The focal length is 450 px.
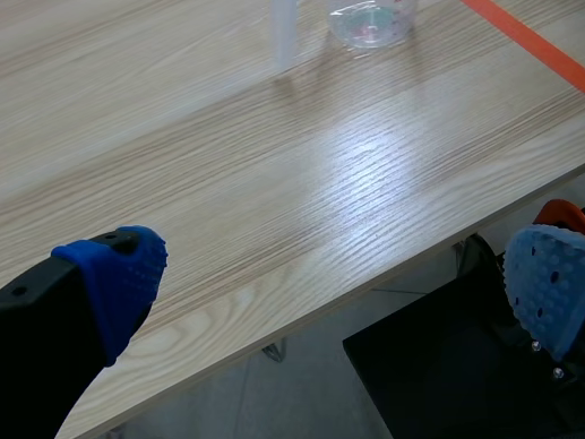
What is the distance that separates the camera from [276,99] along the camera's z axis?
36.6 cm

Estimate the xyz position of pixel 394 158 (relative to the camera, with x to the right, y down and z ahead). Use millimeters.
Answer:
(73, -43, 317)

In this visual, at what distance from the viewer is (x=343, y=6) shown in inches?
13.68

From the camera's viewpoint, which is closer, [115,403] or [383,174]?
[115,403]

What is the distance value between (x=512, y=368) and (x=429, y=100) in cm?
28.3

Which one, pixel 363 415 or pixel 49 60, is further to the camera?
pixel 363 415

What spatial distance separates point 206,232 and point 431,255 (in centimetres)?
15.1

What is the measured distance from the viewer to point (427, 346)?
46.7 cm

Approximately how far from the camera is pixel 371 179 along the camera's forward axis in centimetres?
31.1

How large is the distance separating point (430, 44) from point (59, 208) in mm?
326

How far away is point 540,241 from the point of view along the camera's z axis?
0.324 ft

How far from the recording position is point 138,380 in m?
0.26

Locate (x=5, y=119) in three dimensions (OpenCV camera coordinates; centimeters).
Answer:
(-25.9, -9.0, 40.4)

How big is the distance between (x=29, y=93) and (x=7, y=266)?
0.19 metres

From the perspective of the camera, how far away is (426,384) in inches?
17.73

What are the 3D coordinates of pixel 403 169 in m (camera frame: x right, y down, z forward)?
(0.078, -0.035, 0.311)

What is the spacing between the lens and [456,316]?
475mm

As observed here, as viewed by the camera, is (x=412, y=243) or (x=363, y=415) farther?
(x=363, y=415)

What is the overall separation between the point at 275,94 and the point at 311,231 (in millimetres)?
135

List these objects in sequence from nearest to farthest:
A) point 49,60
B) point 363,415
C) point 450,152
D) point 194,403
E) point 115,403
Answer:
point 115,403 < point 450,152 < point 49,60 < point 363,415 < point 194,403

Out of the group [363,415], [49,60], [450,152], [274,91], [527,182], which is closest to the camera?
[527,182]

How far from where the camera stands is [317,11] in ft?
1.37

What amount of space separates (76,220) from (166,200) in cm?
7.0
